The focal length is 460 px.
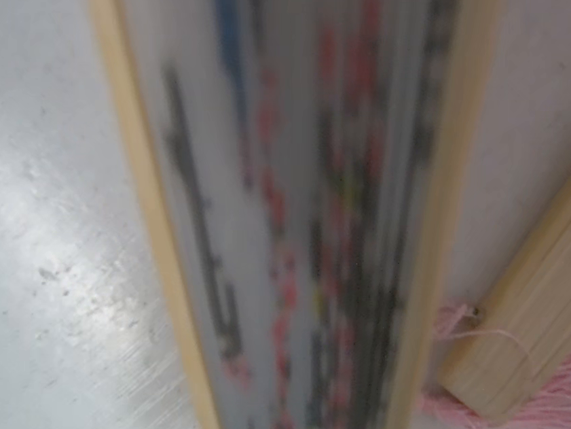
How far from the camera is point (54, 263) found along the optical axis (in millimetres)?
94

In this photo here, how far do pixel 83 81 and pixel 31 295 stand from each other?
43mm

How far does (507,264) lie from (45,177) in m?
0.110

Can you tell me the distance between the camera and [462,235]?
11.3 cm

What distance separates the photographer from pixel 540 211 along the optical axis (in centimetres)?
11.7

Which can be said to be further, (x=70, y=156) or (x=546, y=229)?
(x=546, y=229)

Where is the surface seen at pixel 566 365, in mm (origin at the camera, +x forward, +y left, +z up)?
(126, -75, -38)

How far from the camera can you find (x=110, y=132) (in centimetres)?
9.4

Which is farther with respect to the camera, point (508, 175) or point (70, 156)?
point (508, 175)

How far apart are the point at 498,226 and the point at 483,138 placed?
0.021 meters

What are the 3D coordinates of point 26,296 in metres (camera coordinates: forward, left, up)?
(0.094, 0.056, -0.017)

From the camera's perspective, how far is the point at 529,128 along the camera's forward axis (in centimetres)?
11.3

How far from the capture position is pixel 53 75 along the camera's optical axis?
0.089 meters

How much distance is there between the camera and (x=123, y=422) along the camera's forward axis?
10.3 cm

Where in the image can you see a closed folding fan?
(299, 262)

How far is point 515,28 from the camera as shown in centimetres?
10.8
